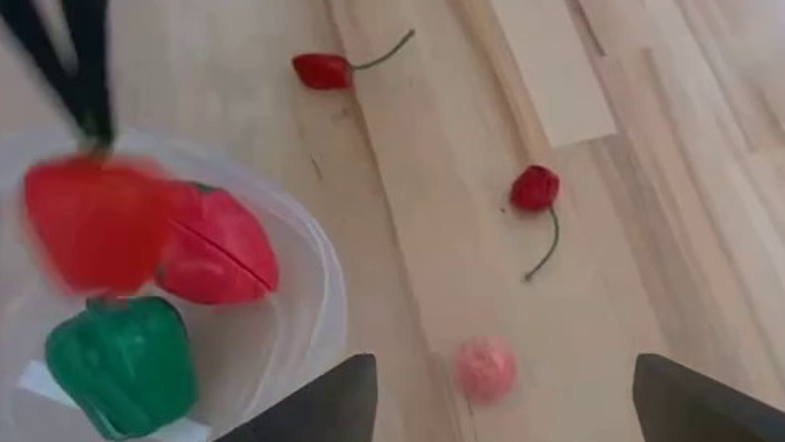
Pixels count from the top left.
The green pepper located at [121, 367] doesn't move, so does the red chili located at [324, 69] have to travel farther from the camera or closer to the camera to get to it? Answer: closer
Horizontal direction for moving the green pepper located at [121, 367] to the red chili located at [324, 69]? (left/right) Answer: right
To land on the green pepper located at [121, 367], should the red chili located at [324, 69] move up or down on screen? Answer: down
